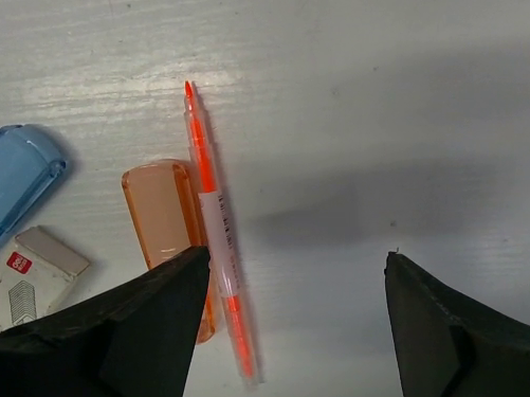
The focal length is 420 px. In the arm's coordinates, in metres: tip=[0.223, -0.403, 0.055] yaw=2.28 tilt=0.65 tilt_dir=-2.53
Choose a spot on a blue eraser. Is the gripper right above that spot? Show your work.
Blue eraser: at (20, 162)
Going straight down, the gripper lands at: (291, 230)
Offset right in the picture: about -0.109 m
Offset up in the picture: about 0.031 m
Picture right, in the arm's axes = (cos(yaw), sin(yaw)) = (cos(2.28), sin(2.28)) = (-0.651, 0.759)
Picture up, in the arm's axes = (-sin(yaw), cos(yaw)) = (-0.759, -0.651)
Move = offset right * picture right + offset up * picture up = -0.109 * (-0.651, 0.759) + 0.031 * (-0.759, -0.651) = (0.047, -0.103) m
New position = tip + move = (0.223, -0.403) + (0.047, -0.103) = (0.270, -0.506) m
Length of the move = sqrt(0.047^2 + (-0.103)^2) = 0.113 m
Lined up (within 0.02 m)? 0.113 >= 0.02, so no
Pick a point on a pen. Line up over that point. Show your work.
Pen: at (213, 204)
Going straight down, the gripper lands at: (291, 230)
Offset right in the picture: about -0.034 m
Offset up in the picture: about 0.012 m
Picture right, in the arm's axes = (cos(yaw), sin(yaw)) = (cos(2.28), sin(2.28)) = (-0.651, 0.759)
Picture up, in the arm's axes = (-sin(yaw), cos(yaw)) = (-0.759, -0.651)
Move = offset right * picture right + offset up * picture up = -0.034 * (-0.651, 0.759) + 0.012 * (-0.759, -0.651) = (0.013, -0.034) m
New position = tip + move = (0.223, -0.403) + (0.013, -0.034) = (0.236, -0.437) m
Length of the move = sqrt(0.013^2 + (-0.034)^2) = 0.036 m
Lined up already (within 0.02 m)? 0.036 >= 0.02, so no
